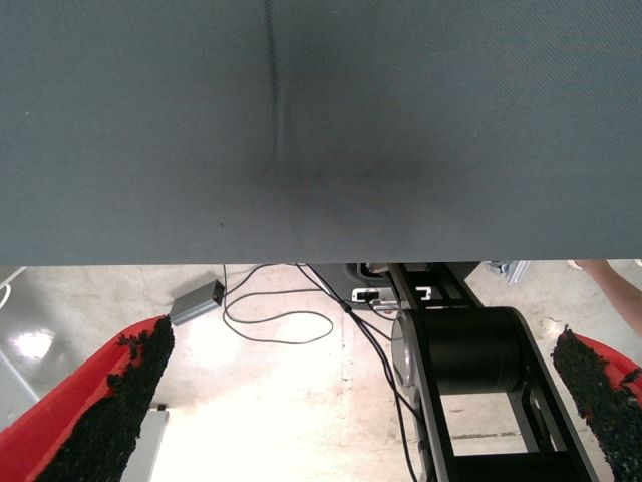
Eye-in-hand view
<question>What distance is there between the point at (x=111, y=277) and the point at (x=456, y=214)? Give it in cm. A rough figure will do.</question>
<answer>152 cm</answer>
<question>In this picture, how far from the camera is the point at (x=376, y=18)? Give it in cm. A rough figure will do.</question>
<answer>16 cm</answer>
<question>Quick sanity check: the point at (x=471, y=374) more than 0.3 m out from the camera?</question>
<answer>Yep</answer>
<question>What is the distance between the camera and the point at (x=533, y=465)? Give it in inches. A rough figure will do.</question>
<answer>17 in</answer>
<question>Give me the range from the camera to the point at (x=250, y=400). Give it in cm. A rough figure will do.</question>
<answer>201 cm</answer>
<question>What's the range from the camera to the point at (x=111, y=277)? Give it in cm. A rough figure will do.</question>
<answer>146 cm</answer>
